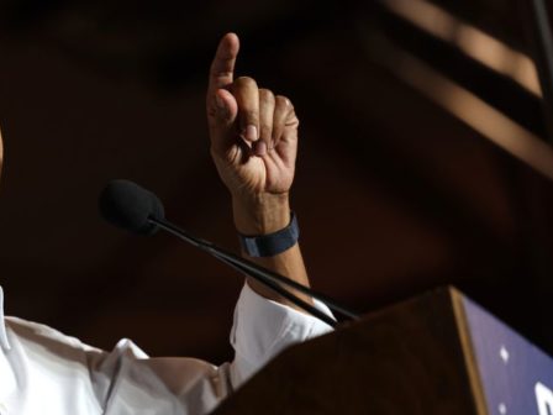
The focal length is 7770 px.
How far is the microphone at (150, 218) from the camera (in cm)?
716.3
